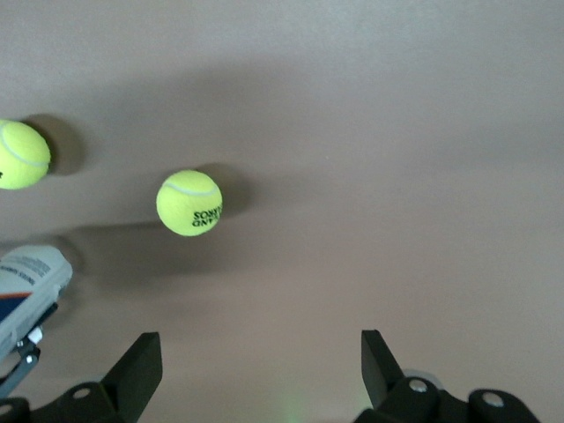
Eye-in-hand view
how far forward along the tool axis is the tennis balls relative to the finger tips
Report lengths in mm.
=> 176 millimetres
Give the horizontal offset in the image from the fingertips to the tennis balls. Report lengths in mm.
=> 242 millimetres left
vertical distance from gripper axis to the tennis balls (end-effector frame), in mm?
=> 96 millimetres up
